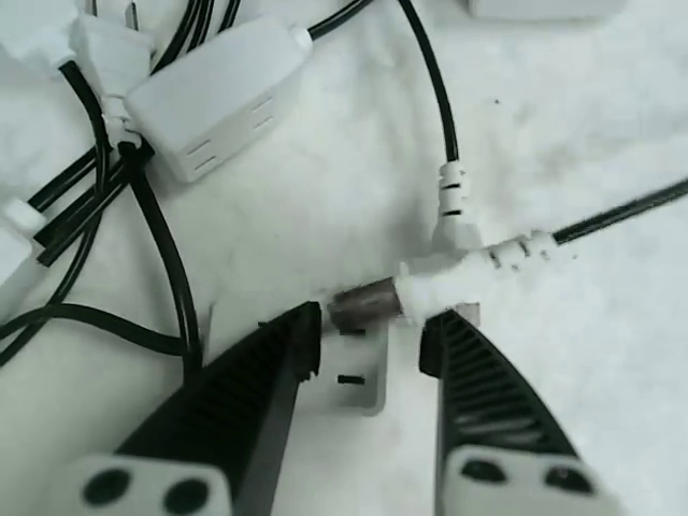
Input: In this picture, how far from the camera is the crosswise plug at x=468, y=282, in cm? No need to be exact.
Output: 13 cm
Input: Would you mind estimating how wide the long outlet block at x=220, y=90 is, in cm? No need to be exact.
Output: 3 cm
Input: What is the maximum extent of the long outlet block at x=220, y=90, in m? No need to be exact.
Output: 0.06 m
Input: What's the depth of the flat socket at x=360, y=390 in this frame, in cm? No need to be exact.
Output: 14 cm
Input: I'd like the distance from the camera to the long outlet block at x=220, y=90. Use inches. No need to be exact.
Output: 5 in
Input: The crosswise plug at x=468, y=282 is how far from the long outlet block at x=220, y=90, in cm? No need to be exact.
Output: 8 cm
